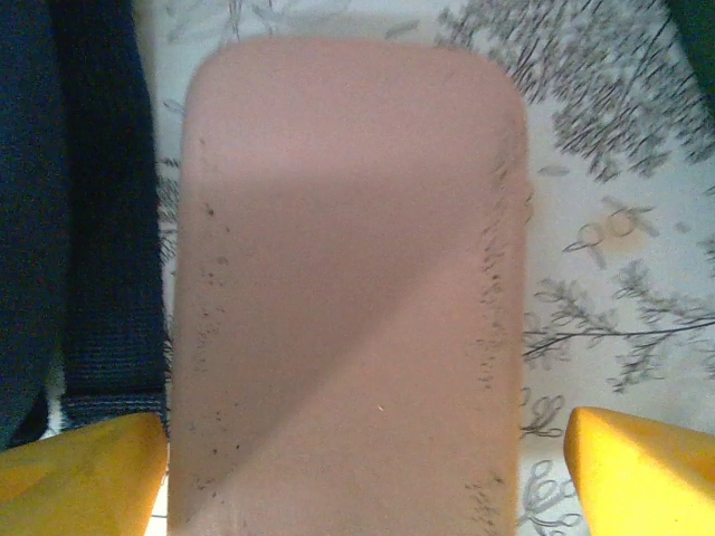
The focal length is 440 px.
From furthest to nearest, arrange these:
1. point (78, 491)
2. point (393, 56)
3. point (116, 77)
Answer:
point (116, 77)
point (393, 56)
point (78, 491)

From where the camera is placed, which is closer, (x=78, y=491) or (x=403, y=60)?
(x=78, y=491)

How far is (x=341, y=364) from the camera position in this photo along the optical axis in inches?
3.28

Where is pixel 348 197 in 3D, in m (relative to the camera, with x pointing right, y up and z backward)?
(-0.002, 0.014, -0.085)

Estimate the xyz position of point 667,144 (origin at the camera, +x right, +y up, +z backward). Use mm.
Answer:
(83, 33, -117)

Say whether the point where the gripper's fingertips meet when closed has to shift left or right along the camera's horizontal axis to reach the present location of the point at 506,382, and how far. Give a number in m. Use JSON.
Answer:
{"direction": "right", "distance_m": 0.027}

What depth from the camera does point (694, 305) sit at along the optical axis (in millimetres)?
116

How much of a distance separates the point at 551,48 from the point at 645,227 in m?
0.054

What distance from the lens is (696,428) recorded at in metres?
0.116

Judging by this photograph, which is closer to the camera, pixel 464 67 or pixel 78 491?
pixel 78 491

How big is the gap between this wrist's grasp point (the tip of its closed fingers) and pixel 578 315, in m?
0.065

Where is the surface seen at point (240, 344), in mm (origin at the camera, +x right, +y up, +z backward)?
(-23, -15, -82)

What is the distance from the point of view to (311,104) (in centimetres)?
8.5

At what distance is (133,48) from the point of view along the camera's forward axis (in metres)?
0.109

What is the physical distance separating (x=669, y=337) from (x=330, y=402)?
95mm

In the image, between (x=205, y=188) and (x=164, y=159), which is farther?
(x=164, y=159)

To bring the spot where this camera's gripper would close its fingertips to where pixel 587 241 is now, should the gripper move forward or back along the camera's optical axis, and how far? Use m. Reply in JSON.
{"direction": "forward", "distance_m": 0.022}

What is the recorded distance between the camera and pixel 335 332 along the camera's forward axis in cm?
8.3

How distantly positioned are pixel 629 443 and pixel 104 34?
0.472 ft

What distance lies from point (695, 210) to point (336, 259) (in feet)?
0.333

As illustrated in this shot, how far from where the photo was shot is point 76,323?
108 millimetres

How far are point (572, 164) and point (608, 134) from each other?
0.043 ft

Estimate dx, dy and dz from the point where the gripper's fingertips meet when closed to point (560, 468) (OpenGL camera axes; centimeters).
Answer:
(5.2, -1.7, -2.1)

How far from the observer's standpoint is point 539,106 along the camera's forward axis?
0.378 ft

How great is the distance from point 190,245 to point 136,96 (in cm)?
5.3

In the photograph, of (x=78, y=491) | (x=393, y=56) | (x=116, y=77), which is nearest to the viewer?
(x=78, y=491)

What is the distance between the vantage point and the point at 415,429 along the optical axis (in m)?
0.084
